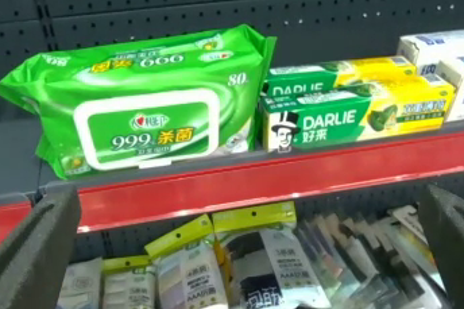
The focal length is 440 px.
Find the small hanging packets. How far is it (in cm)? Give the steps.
Location: (186, 292)
Edge pixels: (158, 285), (221, 276)
Apparent size = √((221 - 158)² + (285 - 276)²) = 64 px
True size ≈ 12.0 cm
Depth = focal length · true size / apparent size = 440 · 12.0 / 64 = 82.5 cm
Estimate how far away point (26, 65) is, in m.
0.35
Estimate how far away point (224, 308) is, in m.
0.80
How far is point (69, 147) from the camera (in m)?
0.37
